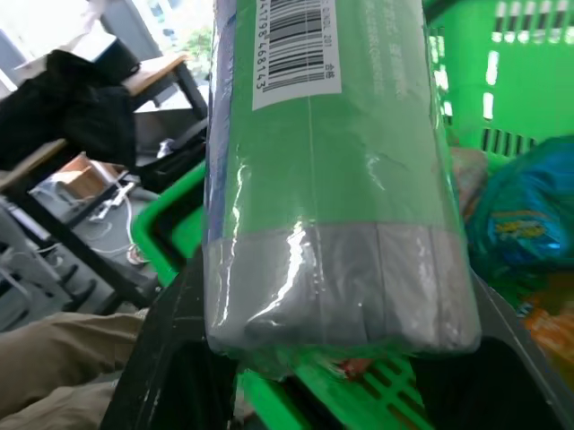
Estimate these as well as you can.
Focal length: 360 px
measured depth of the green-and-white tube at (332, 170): 6.0 cm.
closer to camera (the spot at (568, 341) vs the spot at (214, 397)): The spot at (214, 397).
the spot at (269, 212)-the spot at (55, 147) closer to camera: The spot at (269, 212).
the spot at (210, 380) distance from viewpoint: 6.8 cm.
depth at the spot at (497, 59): 32.2 cm.
